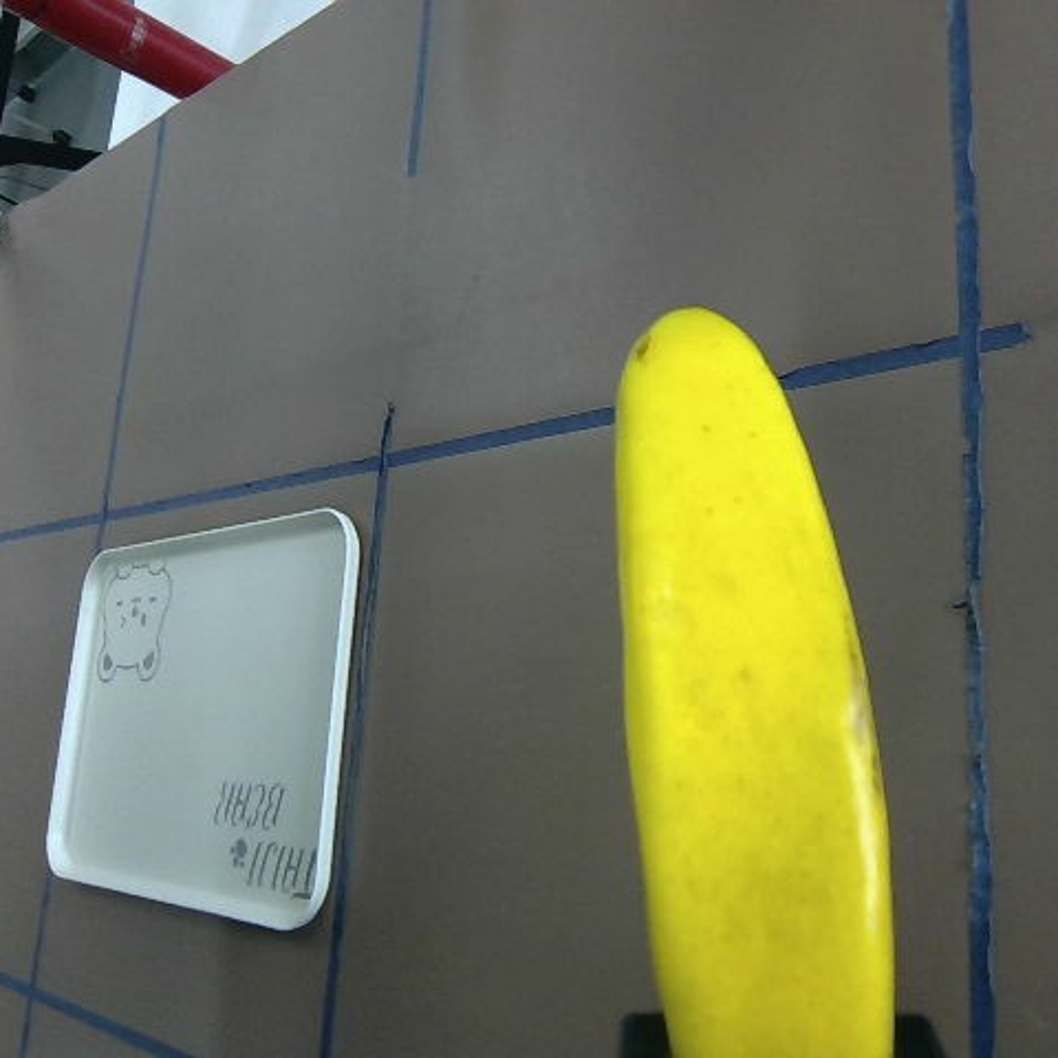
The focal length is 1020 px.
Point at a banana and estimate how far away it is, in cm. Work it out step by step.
Position in the image: (752, 737)
Endpoints: (626, 702), (865, 673)
Span in the image = sqrt((865 - 626)^2 + (702 - 673)^2) = 241 px
Actual span: about 3.3 cm
Distance = focal length * actual span / span in the image = 1020 * 3.3 / 241 = 14.0 cm
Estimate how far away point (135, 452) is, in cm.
89.9
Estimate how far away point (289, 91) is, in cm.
84.7
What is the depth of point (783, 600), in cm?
14.3
